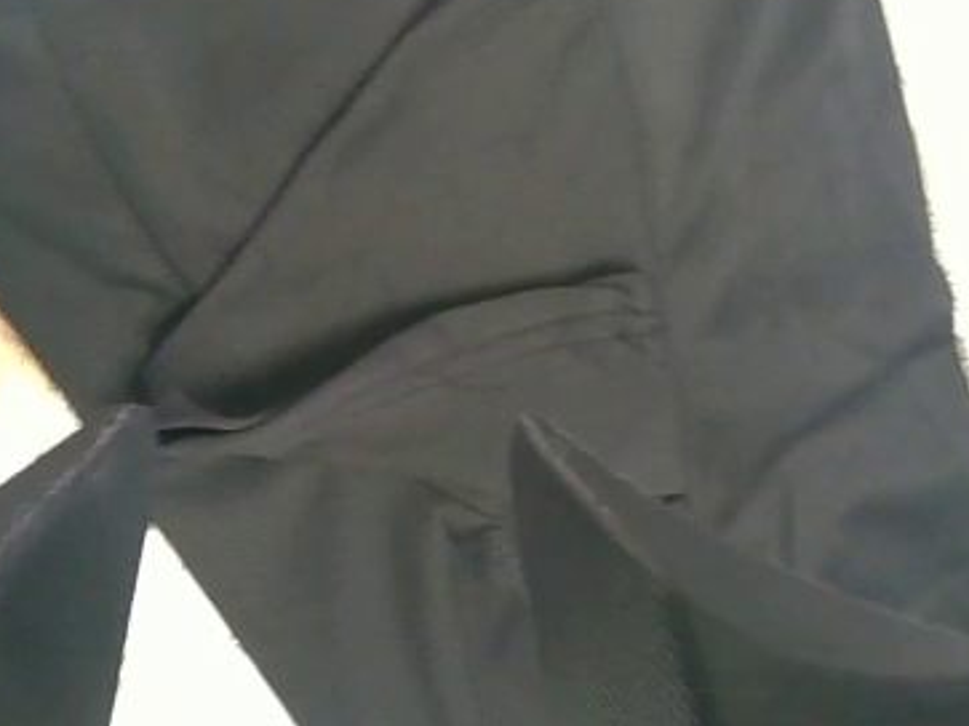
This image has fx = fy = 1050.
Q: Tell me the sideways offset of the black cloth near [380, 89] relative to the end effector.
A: 1.2 cm to the right
